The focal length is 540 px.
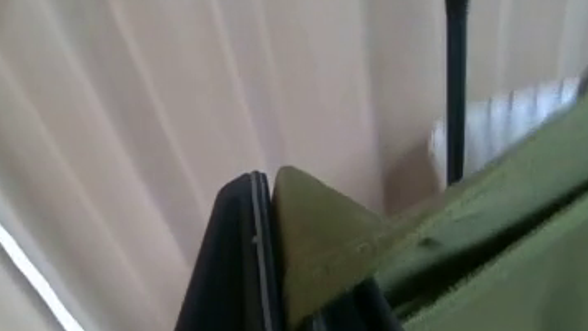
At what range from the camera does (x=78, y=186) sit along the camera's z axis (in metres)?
0.735

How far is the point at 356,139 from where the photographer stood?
98.0 cm

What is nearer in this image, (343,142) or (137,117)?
(137,117)

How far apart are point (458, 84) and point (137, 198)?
0.450 m

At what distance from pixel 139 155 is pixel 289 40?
28.9 centimetres

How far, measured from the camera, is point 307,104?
0.911 metres

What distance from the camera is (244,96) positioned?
0.777 meters

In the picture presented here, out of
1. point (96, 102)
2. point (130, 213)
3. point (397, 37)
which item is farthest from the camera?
point (397, 37)

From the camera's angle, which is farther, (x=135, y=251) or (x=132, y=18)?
(x=135, y=251)

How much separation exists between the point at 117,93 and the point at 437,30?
0.557 m

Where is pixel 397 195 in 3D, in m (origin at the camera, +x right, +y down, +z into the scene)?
(0.208, 0.061, 1.135)

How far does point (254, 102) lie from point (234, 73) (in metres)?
0.067

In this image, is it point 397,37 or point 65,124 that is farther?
point 397,37

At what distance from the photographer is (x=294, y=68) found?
86.7cm

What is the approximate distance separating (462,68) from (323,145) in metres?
0.331

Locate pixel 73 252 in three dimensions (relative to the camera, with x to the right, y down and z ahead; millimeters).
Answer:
(-324, 126, 753)

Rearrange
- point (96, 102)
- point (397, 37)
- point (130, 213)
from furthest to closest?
point (397, 37), point (130, 213), point (96, 102)

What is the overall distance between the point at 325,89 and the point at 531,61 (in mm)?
512

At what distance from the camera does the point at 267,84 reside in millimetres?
841

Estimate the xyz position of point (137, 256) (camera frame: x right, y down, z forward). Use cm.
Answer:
(-25.1, 14.3, 83.3)

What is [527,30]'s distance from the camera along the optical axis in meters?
1.121

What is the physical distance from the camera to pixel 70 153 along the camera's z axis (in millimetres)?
703

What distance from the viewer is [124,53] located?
0.702 meters
